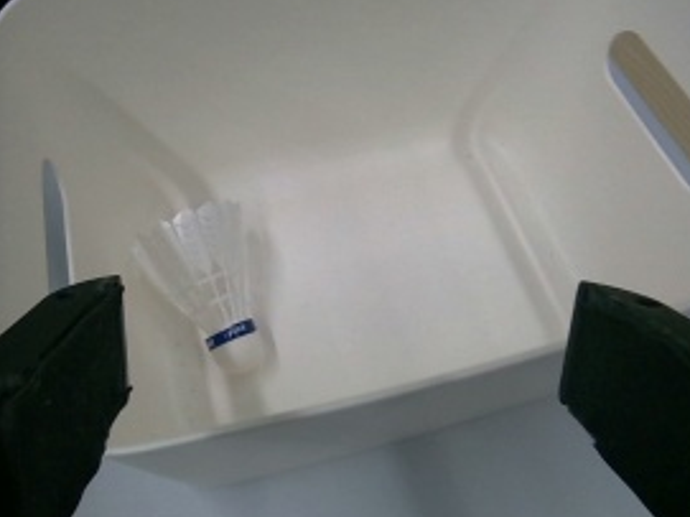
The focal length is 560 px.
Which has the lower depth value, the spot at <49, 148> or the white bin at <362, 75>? the spot at <49, 148>
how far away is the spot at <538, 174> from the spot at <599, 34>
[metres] 0.083 m
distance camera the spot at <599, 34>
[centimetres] 27.1 cm
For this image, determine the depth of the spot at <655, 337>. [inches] 3.2 in
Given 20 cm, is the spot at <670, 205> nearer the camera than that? no
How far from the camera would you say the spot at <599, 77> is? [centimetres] 27.6 cm
